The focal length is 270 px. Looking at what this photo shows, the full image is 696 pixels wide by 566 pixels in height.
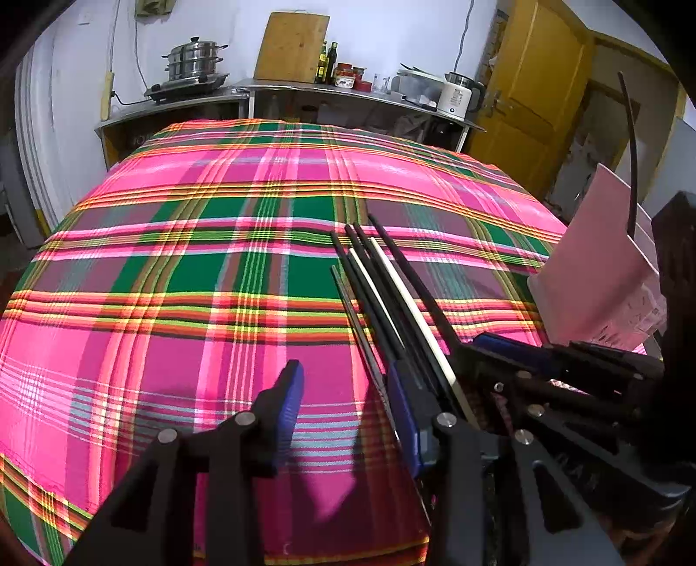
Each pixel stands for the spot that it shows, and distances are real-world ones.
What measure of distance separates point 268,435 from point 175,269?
133 millimetres

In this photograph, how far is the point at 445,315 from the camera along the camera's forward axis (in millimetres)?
164

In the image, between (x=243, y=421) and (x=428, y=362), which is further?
(x=428, y=362)

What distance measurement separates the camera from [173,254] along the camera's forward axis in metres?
0.158

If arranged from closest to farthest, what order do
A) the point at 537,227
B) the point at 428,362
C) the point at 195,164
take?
1. the point at 428,362
2. the point at 195,164
3. the point at 537,227

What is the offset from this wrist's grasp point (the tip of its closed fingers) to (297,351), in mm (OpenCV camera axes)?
(-23, -8, 2)

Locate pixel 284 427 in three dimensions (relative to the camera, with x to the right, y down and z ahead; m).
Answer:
(-0.019, 0.042, 0.079)

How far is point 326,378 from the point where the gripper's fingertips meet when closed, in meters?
0.010

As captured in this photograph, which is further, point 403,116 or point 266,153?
point 403,116

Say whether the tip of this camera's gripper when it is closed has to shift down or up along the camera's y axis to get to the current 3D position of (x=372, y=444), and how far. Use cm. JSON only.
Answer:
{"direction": "down", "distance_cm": 3.1}

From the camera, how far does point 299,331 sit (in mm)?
140

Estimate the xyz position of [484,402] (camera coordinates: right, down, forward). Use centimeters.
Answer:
(7.7, 5.6, 12.4)

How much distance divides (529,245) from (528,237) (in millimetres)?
26

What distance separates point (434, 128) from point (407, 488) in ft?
5.384

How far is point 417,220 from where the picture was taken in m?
0.228

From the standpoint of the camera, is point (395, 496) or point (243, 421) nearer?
point (243, 421)

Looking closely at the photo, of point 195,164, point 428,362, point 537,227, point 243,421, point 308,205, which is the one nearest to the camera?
point 243,421

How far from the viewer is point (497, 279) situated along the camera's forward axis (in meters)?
0.203

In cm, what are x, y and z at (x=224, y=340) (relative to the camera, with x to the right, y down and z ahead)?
(-6.2, 2.1, 12.8)

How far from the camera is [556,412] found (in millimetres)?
70

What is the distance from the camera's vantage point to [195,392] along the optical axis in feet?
0.353

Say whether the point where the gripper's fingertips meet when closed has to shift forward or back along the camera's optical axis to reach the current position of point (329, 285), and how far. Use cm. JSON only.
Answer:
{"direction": "forward", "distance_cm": 3.4}

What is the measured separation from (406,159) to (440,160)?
0.110 metres

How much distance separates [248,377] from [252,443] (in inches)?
2.14

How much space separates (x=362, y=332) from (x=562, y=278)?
17.9 centimetres

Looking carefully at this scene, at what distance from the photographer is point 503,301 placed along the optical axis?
186 millimetres

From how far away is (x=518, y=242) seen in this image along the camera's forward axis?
0.256m
